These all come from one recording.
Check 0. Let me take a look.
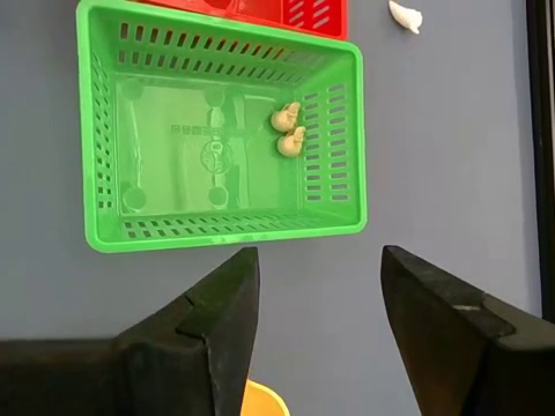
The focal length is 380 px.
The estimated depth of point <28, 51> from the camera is 20.1 centimeters.
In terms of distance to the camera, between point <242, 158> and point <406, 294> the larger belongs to point <242, 158>.
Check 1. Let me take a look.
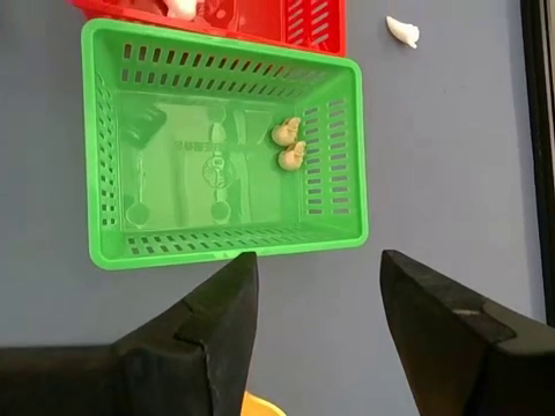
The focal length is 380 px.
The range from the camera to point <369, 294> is 29.7 centimeters.
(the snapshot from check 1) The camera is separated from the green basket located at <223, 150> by 24.9 centimeters.
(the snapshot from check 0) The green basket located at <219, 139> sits 24.4 centimeters from the camera.
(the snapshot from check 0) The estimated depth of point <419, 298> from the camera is 8.2 centimeters.
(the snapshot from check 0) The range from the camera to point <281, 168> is 26.3 centimeters.
